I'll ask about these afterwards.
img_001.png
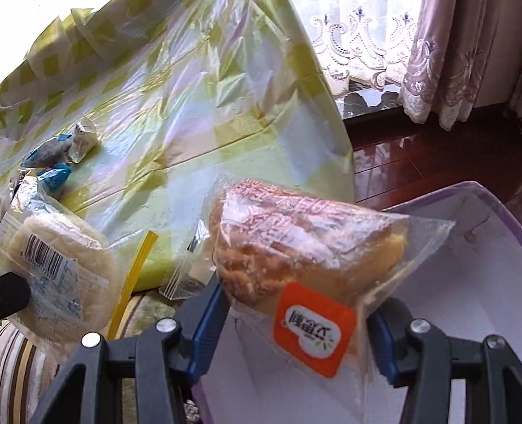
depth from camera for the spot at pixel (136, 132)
12.5 inches.
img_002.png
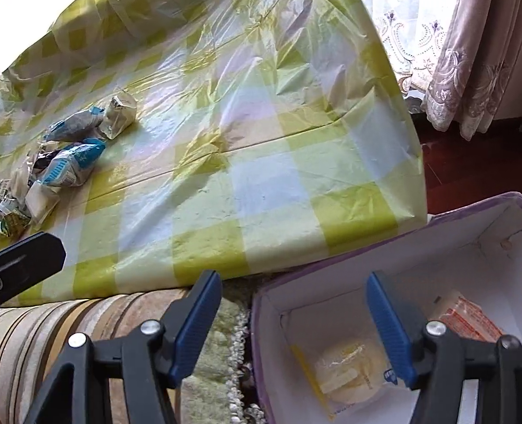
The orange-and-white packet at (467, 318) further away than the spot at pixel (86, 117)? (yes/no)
No.
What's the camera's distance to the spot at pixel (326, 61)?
9.8 inches.
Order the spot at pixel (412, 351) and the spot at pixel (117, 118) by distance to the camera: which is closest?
The spot at pixel (412, 351).
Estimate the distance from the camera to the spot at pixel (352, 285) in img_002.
10.5 inches.
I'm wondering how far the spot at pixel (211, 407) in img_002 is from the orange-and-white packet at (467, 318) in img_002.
9.9 inches.
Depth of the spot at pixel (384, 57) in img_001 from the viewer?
35.2 inches.
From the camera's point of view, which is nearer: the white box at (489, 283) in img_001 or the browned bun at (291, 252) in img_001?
The browned bun.
